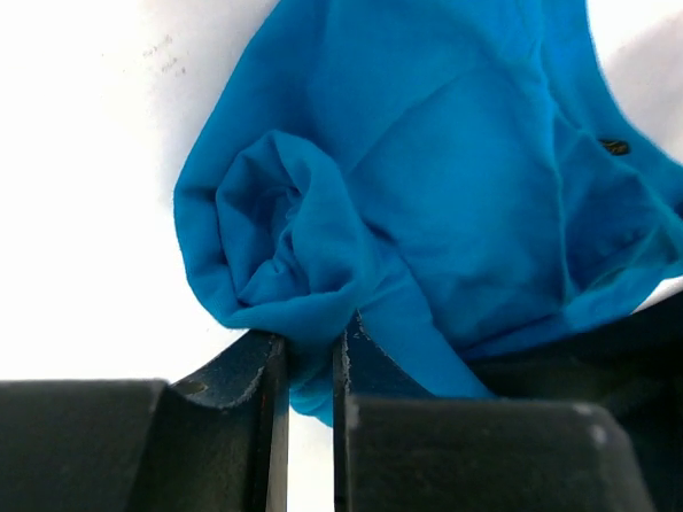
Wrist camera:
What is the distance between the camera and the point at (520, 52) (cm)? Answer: Looks like 14.8 cm.
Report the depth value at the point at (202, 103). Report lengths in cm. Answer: The point at (202, 103) sits about 13.4 cm away.
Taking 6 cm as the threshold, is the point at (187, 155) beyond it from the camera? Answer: Yes.
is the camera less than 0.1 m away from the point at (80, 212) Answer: No.
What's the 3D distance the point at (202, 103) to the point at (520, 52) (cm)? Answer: Around 10.5 cm.
